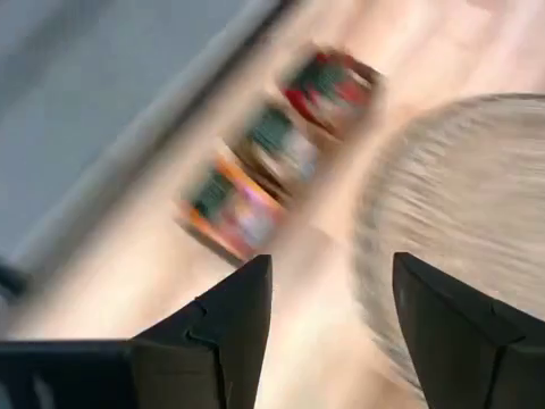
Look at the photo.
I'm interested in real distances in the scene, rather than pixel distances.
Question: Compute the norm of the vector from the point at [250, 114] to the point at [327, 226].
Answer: ~0.167 metres

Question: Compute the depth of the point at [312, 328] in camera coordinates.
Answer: ~0.353 metres

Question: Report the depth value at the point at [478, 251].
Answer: ~0.348 metres

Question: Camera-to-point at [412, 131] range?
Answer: ~0.407 metres

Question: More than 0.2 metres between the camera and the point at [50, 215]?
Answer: yes

